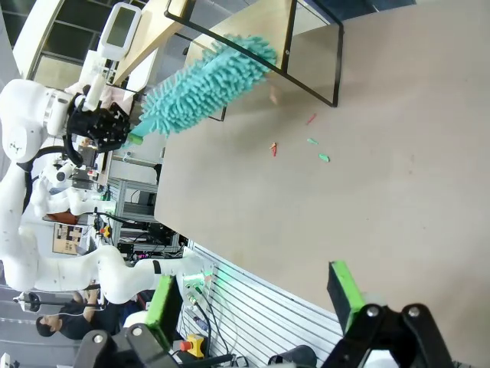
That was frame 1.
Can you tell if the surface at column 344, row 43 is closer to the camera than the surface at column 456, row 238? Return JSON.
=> {"estimate": false}
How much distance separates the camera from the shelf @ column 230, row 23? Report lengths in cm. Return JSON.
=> {"estimate_cm": 55.4}
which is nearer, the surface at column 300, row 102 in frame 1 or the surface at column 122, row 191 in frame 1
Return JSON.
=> {"estimate": "surface at column 300, row 102 in frame 1"}
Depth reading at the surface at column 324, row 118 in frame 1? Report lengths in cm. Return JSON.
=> {"estimate_cm": 52.4}
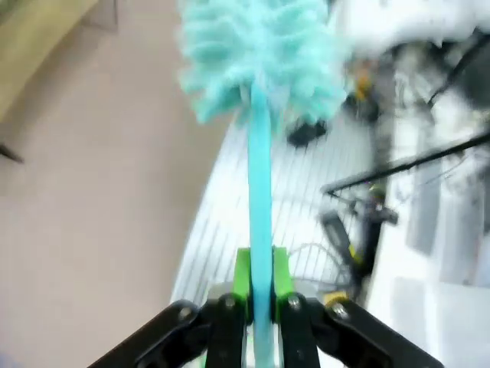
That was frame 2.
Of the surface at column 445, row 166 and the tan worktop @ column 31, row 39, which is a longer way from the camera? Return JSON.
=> {"estimate": "surface at column 445, row 166"}
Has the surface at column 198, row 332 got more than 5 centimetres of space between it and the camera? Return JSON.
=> {"estimate": true}
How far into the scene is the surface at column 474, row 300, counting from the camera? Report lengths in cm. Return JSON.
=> {"estimate_cm": 34.5}
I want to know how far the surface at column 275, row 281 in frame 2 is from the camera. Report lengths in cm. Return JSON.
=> {"estimate_cm": 11.6}
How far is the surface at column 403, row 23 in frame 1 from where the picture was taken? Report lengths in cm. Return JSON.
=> {"estimate_cm": 39.5}
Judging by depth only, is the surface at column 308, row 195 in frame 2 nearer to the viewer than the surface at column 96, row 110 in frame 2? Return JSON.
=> {"estimate": false}
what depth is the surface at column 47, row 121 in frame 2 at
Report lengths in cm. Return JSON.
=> {"estimate_cm": 46.3}
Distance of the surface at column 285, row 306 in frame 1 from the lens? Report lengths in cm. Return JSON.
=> {"estimate_cm": 71.1}
